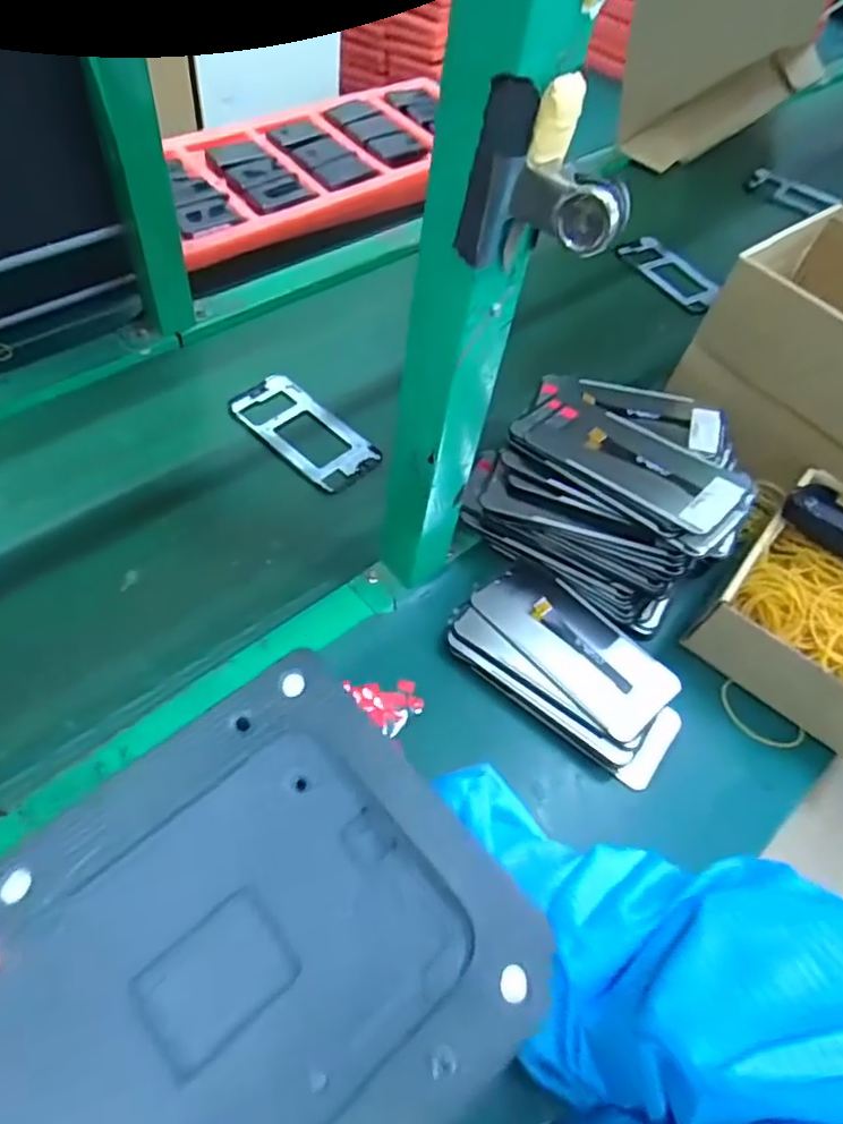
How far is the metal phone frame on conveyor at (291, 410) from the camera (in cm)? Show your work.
Edge pixels: (249, 389), (359, 477)
Real size ≈ 14.1 cm
Size in the image = √((359 − 249)² + (477 − 389)²) = 141 px
Focal length ≈ 650 px
Depth = focal length × real size ÷ size in the image = 650 × 14.1 ÷ 141 = 65.0 cm
